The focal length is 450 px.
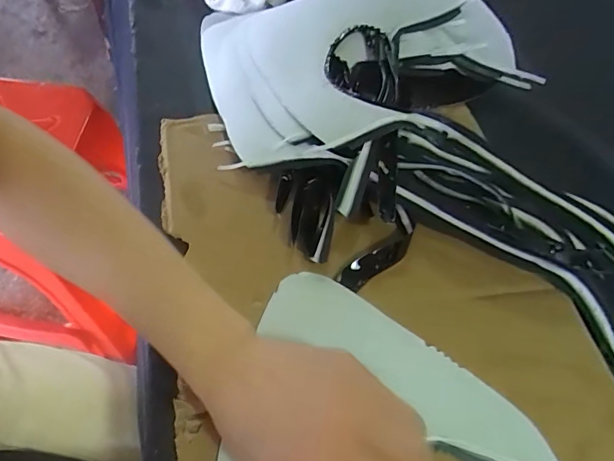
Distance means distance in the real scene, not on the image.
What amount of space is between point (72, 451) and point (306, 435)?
25.5 centimetres

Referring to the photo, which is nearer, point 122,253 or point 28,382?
point 122,253

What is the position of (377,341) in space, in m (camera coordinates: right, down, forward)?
(0.046, 0.075, 0.313)

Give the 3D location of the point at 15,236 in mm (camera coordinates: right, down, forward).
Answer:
(-184, 4, 262)

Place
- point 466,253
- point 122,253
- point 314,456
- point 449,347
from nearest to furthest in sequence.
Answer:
point 314,456 < point 122,253 < point 449,347 < point 466,253

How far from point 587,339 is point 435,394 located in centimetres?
12.2

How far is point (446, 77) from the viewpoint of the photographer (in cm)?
44.1

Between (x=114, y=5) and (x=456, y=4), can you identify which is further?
(x=114, y=5)

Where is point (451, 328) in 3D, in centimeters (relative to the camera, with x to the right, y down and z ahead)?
(9.8, 6.8, 32.9)

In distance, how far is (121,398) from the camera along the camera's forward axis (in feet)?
1.289

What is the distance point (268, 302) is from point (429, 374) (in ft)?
0.377

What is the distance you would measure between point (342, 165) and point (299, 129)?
0.147ft

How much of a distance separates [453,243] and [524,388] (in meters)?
0.110

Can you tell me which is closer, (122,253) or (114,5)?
(122,253)

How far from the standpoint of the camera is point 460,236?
0.360 meters

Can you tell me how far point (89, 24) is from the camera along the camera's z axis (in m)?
1.456

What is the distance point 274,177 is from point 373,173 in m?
0.077

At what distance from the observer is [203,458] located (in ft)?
0.858

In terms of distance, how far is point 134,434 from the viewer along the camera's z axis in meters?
0.377

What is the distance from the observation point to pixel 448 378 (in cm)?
30.8

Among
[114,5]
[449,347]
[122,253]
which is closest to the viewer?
[122,253]

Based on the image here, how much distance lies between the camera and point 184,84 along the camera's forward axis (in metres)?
0.425

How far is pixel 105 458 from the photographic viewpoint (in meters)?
0.358
